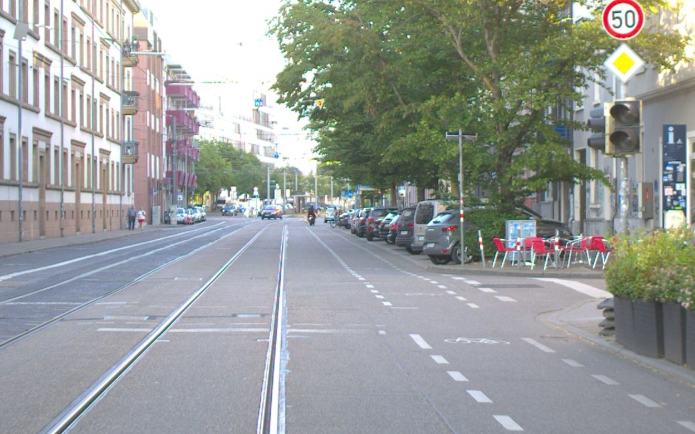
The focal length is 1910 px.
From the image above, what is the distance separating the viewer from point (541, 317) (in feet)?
77.8

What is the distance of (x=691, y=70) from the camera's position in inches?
2052

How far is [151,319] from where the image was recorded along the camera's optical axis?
22.1 meters

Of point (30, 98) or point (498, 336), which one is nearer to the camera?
point (498, 336)

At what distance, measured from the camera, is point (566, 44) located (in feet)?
154

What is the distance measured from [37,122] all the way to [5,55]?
7.68 m

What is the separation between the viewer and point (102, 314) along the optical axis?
23.3 m

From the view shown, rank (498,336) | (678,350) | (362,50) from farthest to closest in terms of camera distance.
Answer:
1. (362,50)
2. (498,336)
3. (678,350)

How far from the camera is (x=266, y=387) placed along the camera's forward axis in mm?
14346

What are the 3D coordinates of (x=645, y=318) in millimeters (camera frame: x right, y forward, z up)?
(3427, 21988, -1159)

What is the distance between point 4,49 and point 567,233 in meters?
29.3

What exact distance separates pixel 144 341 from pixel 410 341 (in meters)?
2.69

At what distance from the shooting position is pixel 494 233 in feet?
163

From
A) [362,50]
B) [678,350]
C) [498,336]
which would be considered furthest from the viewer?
[362,50]

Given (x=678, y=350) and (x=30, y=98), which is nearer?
(x=678, y=350)

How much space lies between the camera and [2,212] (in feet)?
218

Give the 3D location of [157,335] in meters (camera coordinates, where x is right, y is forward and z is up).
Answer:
(-1.97, 19.79, -1.22)

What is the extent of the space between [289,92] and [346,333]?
163 feet

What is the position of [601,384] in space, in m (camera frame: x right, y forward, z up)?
(2.04, 15.36, -1.34)

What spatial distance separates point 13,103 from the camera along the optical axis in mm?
68374

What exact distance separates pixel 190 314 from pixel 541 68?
24254mm

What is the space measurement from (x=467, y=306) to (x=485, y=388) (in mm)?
11636
